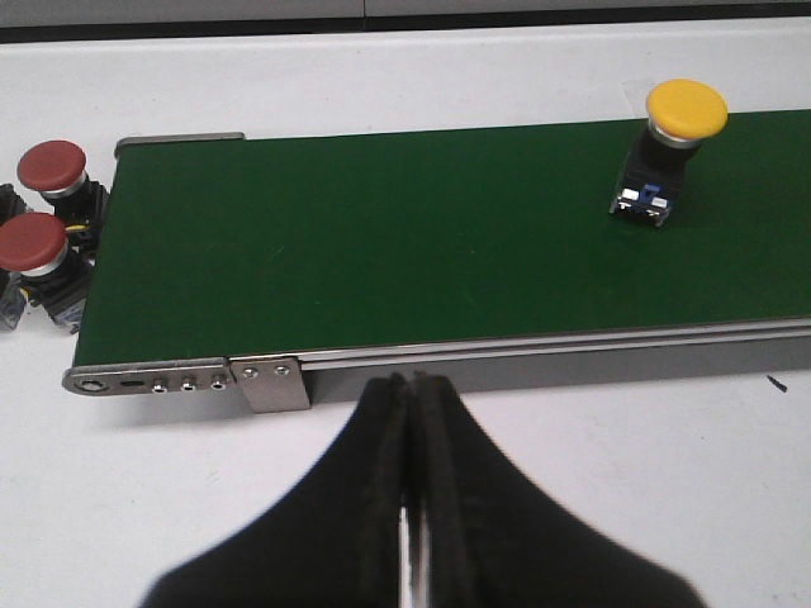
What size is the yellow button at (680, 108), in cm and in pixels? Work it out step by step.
Real size ≈ 3.8 cm
Opposite edges: (648, 108), (726, 108)
Apparent size = 726 − 648 = 78 px
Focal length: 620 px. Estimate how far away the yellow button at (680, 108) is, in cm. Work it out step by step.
Depth = focal length × real size ÷ apparent size = 620 × 3.8 ÷ 78 = 30.2 cm
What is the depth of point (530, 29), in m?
0.555
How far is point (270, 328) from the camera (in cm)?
31.7
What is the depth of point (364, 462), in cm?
8.6
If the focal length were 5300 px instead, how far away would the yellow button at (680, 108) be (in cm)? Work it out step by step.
Depth = focal length × real size ÷ apparent size = 5300 × 3.8 ÷ 78 = 258.2 cm
